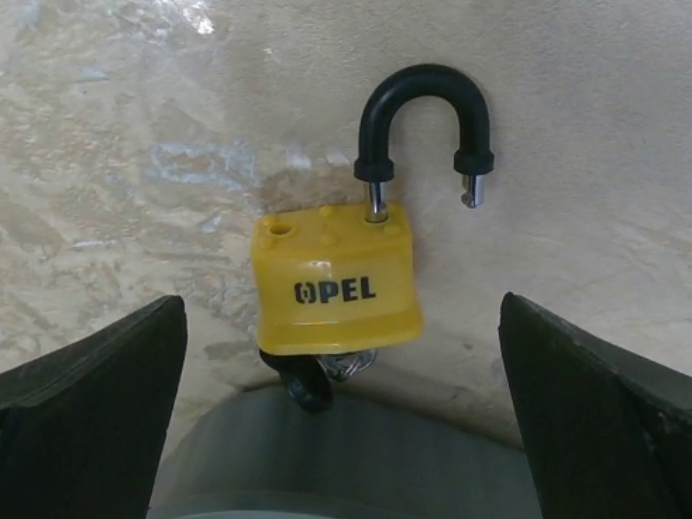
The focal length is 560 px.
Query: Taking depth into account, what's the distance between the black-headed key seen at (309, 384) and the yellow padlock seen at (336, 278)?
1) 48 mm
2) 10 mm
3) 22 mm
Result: 1
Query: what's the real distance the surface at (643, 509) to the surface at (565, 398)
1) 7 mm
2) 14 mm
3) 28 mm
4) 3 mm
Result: 3
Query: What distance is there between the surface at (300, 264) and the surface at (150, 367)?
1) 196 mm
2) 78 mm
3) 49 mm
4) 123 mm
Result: 3
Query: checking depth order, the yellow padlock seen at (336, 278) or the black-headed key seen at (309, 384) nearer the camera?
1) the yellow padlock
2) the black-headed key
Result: 1
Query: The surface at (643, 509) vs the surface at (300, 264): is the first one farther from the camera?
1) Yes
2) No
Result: 2
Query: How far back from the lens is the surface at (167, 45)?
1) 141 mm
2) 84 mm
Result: 1
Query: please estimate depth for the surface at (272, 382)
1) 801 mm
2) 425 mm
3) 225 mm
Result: 3
